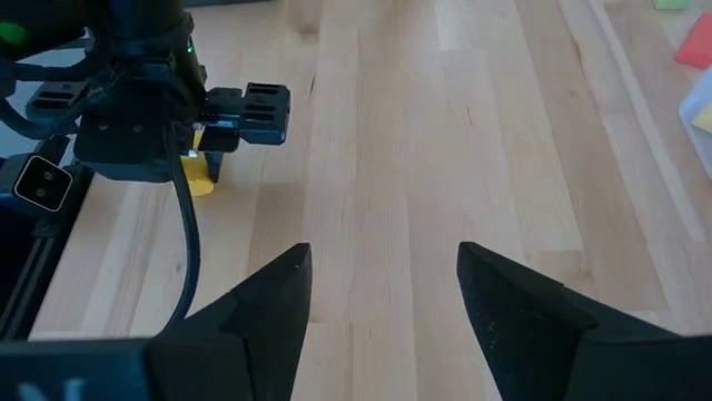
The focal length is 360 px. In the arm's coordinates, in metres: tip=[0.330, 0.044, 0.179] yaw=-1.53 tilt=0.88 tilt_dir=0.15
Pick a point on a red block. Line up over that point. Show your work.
Red block: pixel (693, 55)
Going straight down, the gripper lands at: (402, 345)
Gap right in the image ≈ 0.306 m
Gap up in the image ≈ 0.267 m
Image right, in the arm's axes = (cos(yaw), sin(yaw)) = (cos(-1.53), sin(-1.53)) = (0.041, -0.999)
Image up, in the arm's axes = (-sin(yaw), cos(yaw)) = (0.999, 0.041)
Move = gap right × image right + gap up × image up = 0.306 × (0.041, -0.999) + 0.267 × (0.999, 0.041) = (0.279, -0.295) m
New position = tip + move = (0.330, 0.044) + (0.279, -0.295) = (0.609, -0.251) m
Length of the move = √(0.279² + (-0.295)²) = 0.406 m
Lined up before the move (within 0.02 m)? 0.406 ≥ 0.02, so no
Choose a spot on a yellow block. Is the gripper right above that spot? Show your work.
Yellow block: pixel (703, 121)
Going straight down, the gripper lands at: (402, 345)
Gap right in the image ≈ 0.273 m
Gap up in the image ≈ 0.177 m
Image right, in the arm's axes = (cos(yaw), sin(yaw)) = (cos(-1.53), sin(-1.53)) = (0.041, -0.999)
Image up, in the arm's axes = (-sin(yaw), cos(yaw)) = (0.999, 0.041)
Move = gap right × image right + gap up × image up = 0.273 × (0.041, -0.999) + 0.177 × (0.999, 0.041) = (0.188, -0.265) m
New position = tip + move = (0.330, 0.044) + (0.188, -0.265) = (0.518, -0.221) m
Length of the move = √(0.188² + (-0.265)²) = 0.325 m
Lined up (within 0.02 m)? 0.325 ≥ 0.02, so no
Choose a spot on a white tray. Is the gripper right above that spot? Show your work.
White tray: pixel (698, 99)
Going straight down, the gripper lands at: (402, 345)
Gap right in the image ≈ 0.274 m
Gap up in the image ≈ 0.198 m
Image right, in the arm's axes = (cos(yaw), sin(yaw)) = (cos(-1.53), sin(-1.53)) = (0.041, -0.999)
Image up, in the arm's axes = (-sin(yaw), cos(yaw)) = (0.999, 0.041)
Move = gap right × image right + gap up × image up = 0.274 × (0.041, -0.999) + 0.198 × (0.999, 0.041) = (0.209, -0.266) m
New position = tip + move = (0.330, 0.044) + (0.209, -0.266) = (0.539, -0.222) m
Length of the move = √(0.209² + (-0.266)²) = 0.338 m
Lined up (within 0.02 m)? 0.338 ≥ 0.02, so no
